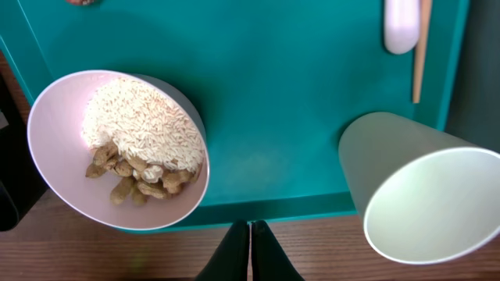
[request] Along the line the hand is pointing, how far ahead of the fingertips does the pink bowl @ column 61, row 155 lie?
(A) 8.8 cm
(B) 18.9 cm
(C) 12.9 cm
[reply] A
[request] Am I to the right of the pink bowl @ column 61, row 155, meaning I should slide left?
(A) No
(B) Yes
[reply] B
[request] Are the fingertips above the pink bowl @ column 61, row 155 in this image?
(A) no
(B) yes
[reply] A
